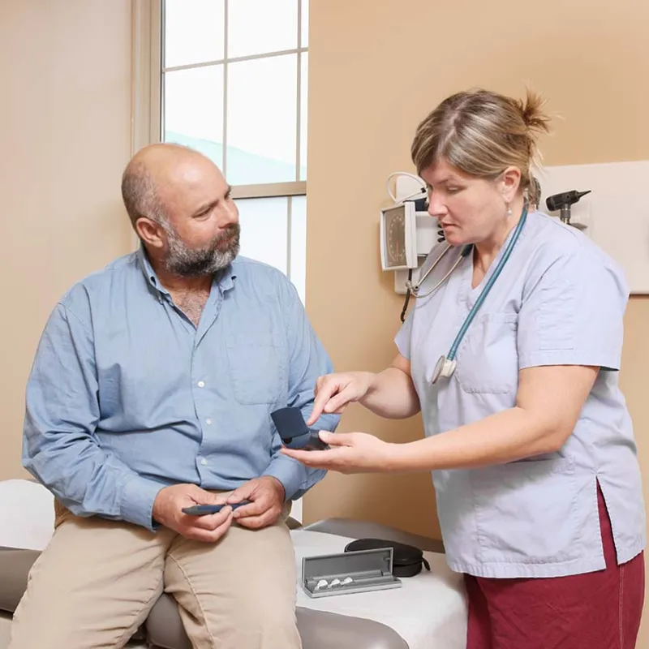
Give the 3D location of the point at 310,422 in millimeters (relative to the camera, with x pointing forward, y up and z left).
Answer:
(1547, -187, 27)

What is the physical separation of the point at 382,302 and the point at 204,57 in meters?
1.45

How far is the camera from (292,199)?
2.85 meters

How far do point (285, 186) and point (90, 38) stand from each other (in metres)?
1.00

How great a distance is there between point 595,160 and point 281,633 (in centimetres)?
127

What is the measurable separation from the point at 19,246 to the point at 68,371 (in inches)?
60.9

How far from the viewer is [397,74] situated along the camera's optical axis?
7.06ft

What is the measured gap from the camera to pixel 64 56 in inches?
120

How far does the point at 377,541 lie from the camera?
1.85 metres

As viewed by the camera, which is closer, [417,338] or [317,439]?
[317,439]

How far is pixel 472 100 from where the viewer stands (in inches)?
61.3

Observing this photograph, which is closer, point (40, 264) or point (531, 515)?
point (531, 515)

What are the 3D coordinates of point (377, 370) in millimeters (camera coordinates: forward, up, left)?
(2221, -126, -146)

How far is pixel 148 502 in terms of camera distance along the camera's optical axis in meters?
1.56

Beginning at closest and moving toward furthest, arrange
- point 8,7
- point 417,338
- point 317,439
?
1. point 317,439
2. point 417,338
3. point 8,7

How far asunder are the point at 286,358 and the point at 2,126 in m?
1.80

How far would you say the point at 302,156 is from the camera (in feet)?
9.36

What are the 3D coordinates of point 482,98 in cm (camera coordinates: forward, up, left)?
(156, 43, -30)

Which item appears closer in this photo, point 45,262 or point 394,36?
point 394,36

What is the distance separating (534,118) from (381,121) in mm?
642

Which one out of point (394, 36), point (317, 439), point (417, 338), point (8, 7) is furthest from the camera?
point (8, 7)

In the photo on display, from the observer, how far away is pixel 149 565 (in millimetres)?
1592

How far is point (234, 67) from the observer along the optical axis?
304 centimetres
